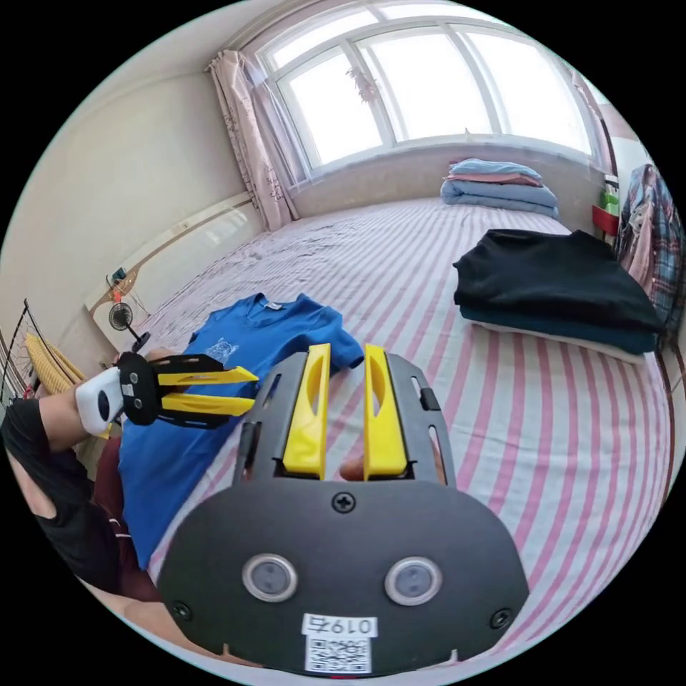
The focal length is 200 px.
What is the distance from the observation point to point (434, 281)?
0.557 meters

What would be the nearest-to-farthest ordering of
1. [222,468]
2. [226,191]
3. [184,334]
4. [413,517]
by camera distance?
1. [413,517]
2. [222,468]
3. [184,334]
4. [226,191]

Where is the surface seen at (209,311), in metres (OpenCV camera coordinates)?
(-0.854, -0.225, 1.079)

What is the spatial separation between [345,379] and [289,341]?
6.35 inches

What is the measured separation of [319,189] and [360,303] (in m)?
2.634

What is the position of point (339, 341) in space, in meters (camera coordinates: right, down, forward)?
(-0.012, -0.012, 0.396)

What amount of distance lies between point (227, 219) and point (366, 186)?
2026 millimetres

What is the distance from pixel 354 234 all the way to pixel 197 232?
7.885ft

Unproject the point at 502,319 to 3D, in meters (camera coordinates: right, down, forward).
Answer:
(0.305, -0.056, 0.317)

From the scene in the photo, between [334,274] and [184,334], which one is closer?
[334,274]

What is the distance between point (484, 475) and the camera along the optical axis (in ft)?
0.626

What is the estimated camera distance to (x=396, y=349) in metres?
0.416

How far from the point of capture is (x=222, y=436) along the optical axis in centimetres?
37.0

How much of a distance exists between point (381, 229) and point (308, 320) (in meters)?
0.888

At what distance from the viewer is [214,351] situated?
25.49 inches

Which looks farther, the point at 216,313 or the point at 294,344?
the point at 216,313

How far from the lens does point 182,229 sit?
1845 millimetres

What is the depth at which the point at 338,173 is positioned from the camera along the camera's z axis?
1.956 m

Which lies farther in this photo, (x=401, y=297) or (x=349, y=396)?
(x=401, y=297)

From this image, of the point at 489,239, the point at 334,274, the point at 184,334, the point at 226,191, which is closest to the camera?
the point at 489,239

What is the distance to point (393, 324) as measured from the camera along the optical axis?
480 mm

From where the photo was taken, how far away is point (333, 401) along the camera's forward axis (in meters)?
0.369

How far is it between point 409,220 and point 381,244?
41.1 centimetres
